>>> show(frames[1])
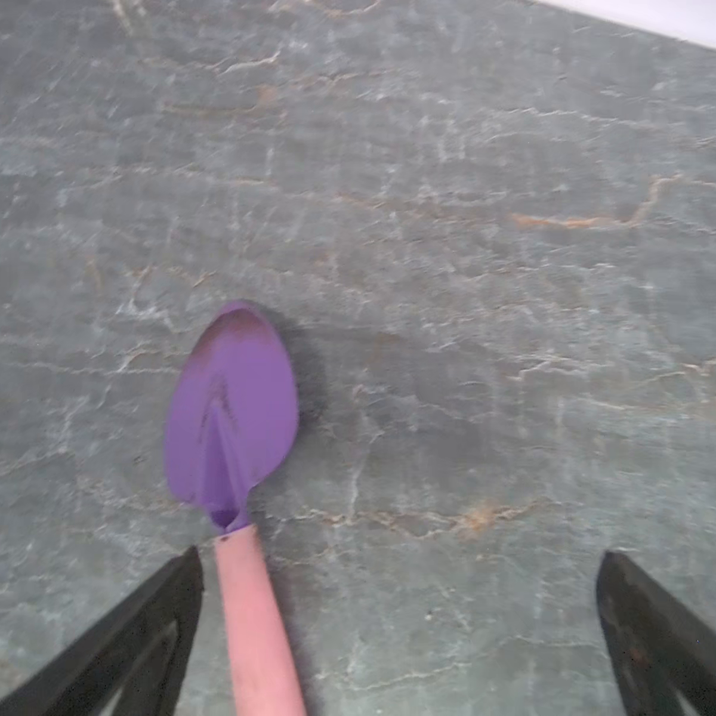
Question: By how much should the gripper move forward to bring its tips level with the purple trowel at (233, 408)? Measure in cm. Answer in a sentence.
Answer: The remaining forward travel before the fingers are even with the purple trowel at (233, 408) is 9.0 cm.

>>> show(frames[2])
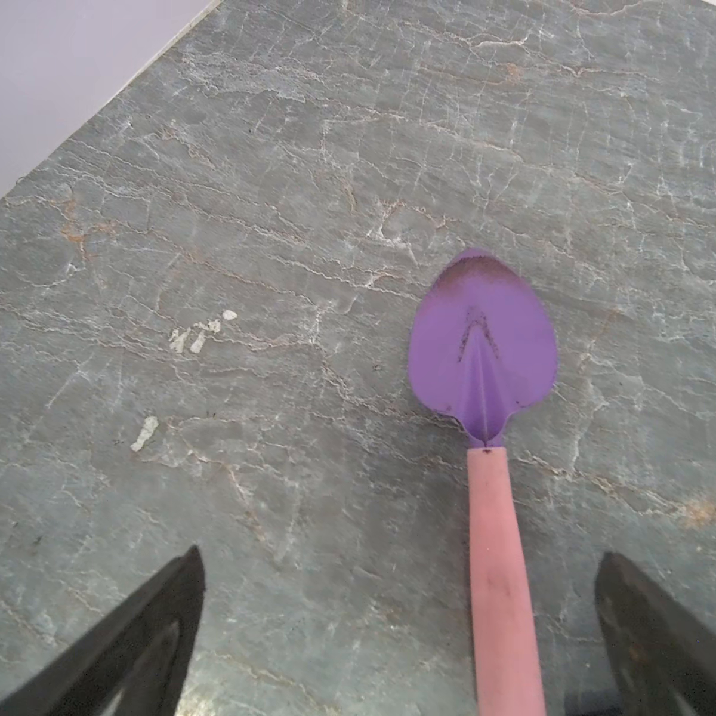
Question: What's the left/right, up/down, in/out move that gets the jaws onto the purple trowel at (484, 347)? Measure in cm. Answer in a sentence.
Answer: In the tool frame, the purple trowel at (484, 347) is offset from the fingertips by 4.6 cm right, 0.4 cm up and 10.9 cm forward.

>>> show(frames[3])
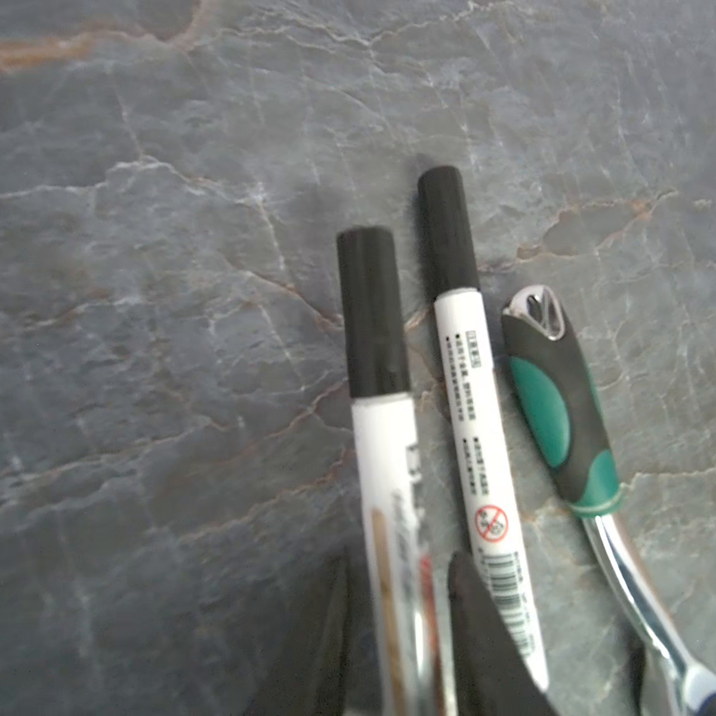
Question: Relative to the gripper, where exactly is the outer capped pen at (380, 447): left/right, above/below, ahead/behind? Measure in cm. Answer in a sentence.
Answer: I can touch the outer capped pen at (380, 447) with my fingertips by moving 0.1 cm left, 3.0 cm up and 0.9 cm forward.

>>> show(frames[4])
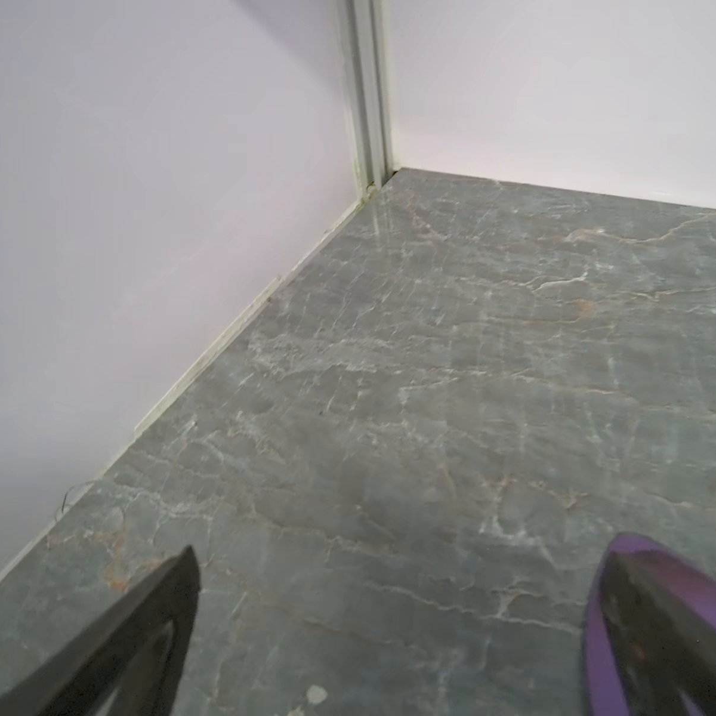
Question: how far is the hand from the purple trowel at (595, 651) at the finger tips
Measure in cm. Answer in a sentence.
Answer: The straight-line distance between the gripper tips and the purple trowel at (595, 651) is 10.6 cm.

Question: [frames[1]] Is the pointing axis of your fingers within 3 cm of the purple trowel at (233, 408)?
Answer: no

